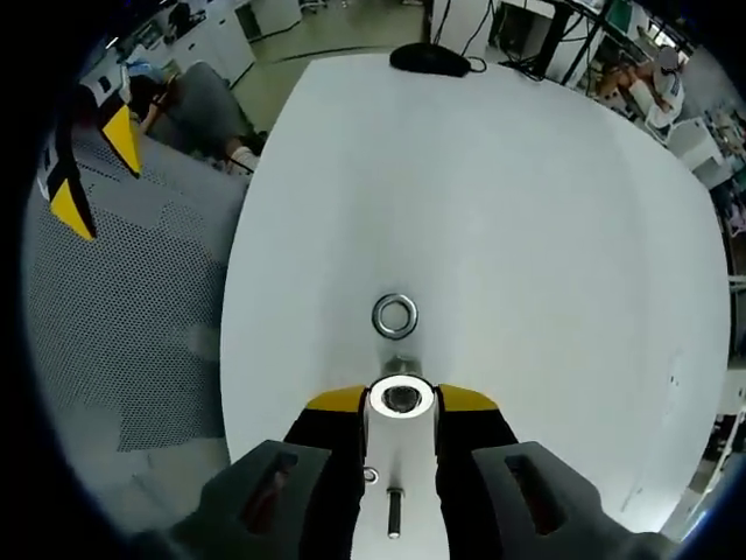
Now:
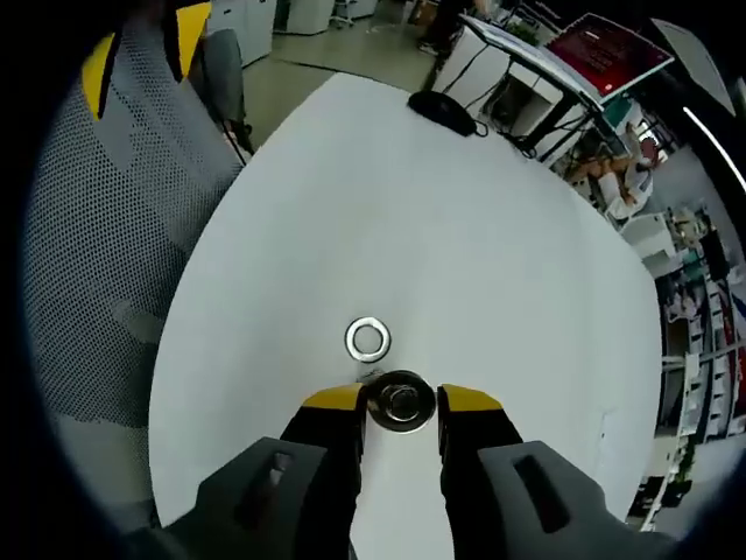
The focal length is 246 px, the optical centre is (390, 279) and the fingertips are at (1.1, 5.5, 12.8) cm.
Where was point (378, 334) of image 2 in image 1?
[404, 308]
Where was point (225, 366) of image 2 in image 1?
[276, 367]
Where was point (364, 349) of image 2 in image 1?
[392, 326]
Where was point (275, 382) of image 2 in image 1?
[318, 371]
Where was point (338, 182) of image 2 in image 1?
[338, 168]
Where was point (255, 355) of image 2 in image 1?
[298, 351]
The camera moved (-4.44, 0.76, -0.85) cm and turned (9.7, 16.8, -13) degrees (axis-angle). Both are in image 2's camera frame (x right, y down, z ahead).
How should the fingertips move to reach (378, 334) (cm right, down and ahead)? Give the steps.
Same point in image 1: (404, 308)
Lens distortion: small
Corrected for the turn = (404, 308) rotated by (-9.7, -16.8, 13) degrees = (318, 347)
Parallax in x = 318 − 378 = -60 px
Pixels from centre = 318 − 390 = -72 px
Depth = (focal length × move right − pixels from centre × move ahead) / parallax = (246 × (-4.44) − (-72) × (-0.85)) / (-60) = (-1092.24 − 61.2) / (-60) = -1153.44 / (-60) = 19.2 cm
Right of the camera = (x − centre x) × depth / focal length = (378 − 390) × 19.2 / 246 = -0.9 cm
Down from the camera = (y − centre y) × depth / focal length = (334 − 279) × 19.2 / 246 = 4.3 cm
Offset = (right, down, depth) − fingertips = (-0.9, 4.3, 19.2) − (1.1, 5.5, 12.8) = (-2.0, -1.2, 6.4) cm
Between the fingers? no
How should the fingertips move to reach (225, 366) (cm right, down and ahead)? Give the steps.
Same point in image 1: (276, 367)
Lens distortion: too large to triangulate
Depth by eye ≈ 14.7 cm
Right of the camera ≈ -12.5 cm
Down from the camera ≈ 6.6 cm
Offset = (right, down, depth) − fingertips = (-12.5, 6.6, 14.7) − (1.1, 5.5, 12.8) = (-13.6, 1.1, 1.9) cm
Between the fingers? no
